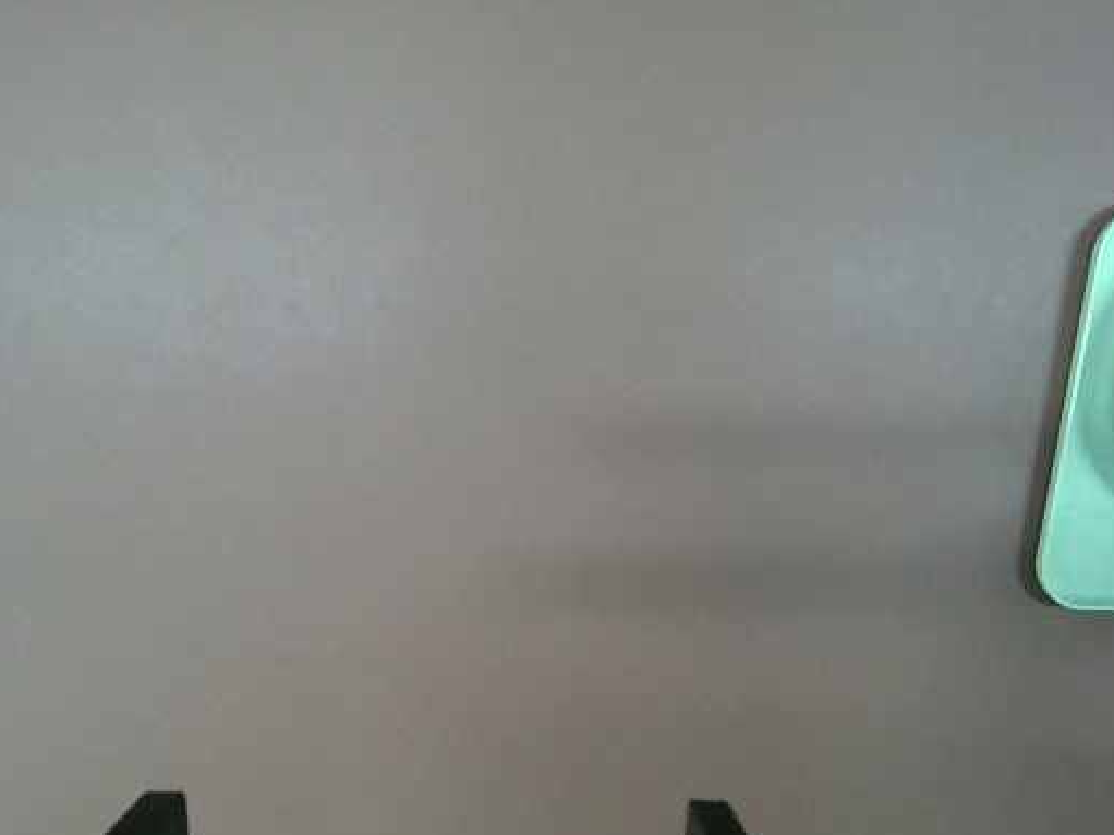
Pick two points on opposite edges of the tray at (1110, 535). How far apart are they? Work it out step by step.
Actual size ≈ 25.2 cm
Edges: (1109, 225), (1109, 609)
Size in pixels = 609 − 225 = 384 px
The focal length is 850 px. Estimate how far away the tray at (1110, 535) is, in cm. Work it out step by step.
Depth = focal length × actual size / size in pixels = 850 × 25.2 / 384 = 55.8 cm
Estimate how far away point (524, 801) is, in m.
0.603
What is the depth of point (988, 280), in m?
0.534
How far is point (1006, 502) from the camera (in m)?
0.564
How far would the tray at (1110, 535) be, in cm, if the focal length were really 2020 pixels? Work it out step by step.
Depth = focal length × actual size / size in pixels = 2020 × 25.2 / 384 = 132.6 cm
